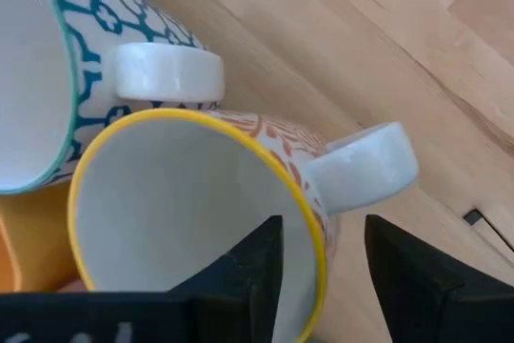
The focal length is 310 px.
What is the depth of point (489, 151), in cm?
29.0
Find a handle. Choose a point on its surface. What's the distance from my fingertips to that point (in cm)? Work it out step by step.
Where the fingertips would meet: at (329, 228), depth ≈ 10.9 cm
Handle: at (164, 71), depth ≈ 9.6 cm
Forward = object depth − fingertip depth = 9.6 − 10.9 = -1.3 cm
Right of the fingertips ≈ -5.3 cm
Down from the fingertips ≈ -5.1 cm
Total distance = √(forward² + right² + down²) = √((-1.3)² + (-5.3)² + (-5.1)²) = 7.5 cm
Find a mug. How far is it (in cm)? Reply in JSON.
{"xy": [101, 60], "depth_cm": 9.4}
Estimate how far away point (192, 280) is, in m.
0.06
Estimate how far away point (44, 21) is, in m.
0.09
